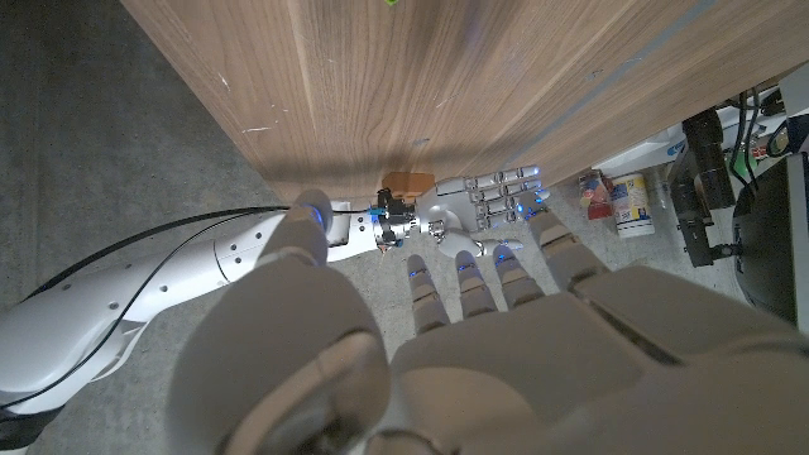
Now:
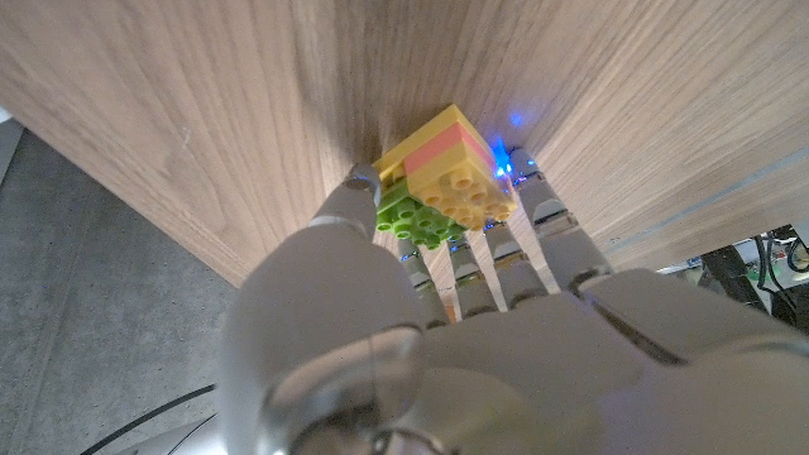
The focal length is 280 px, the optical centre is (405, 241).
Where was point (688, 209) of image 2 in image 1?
[675, 24]
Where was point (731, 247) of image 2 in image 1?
[713, 111]
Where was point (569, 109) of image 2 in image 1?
out of view
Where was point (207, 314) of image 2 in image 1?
[191, 189]
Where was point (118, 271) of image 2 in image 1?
[86, 140]
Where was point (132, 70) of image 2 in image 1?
out of view
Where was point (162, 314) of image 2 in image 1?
[143, 187]
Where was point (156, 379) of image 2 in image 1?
[150, 248]
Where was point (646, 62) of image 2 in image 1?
out of view
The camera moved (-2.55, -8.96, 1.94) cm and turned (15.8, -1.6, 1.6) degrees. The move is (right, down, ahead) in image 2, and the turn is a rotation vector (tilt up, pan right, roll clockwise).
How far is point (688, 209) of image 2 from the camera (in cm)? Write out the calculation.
Match in image 1: (675, 24)
Lens distortion: small, but non-square pixels can throw off triangulation
Depth by eye ≈ 28.9 cm
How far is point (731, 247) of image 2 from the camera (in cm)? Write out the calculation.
Match in image 1: (713, 111)
Lens distortion: small, but non-square pixels can throw off triangulation
Depth by eye ≈ 49.7 cm
